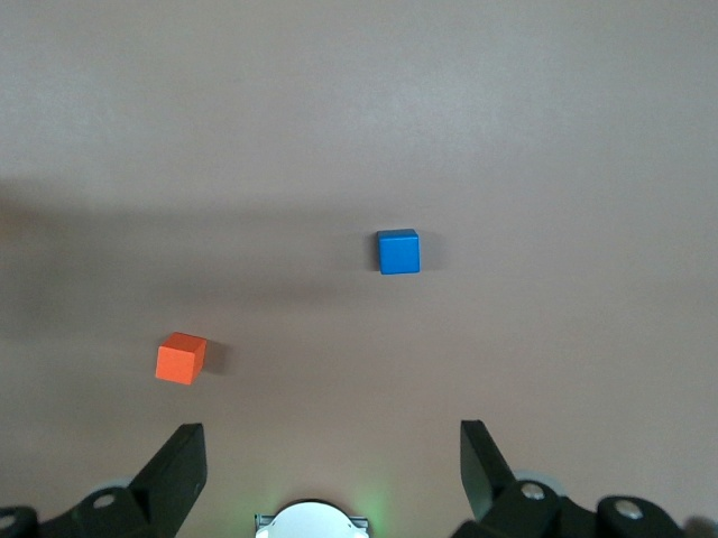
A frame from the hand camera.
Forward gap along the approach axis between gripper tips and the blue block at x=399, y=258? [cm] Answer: Approx. 39 cm
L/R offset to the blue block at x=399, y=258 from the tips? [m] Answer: Right 0.06 m
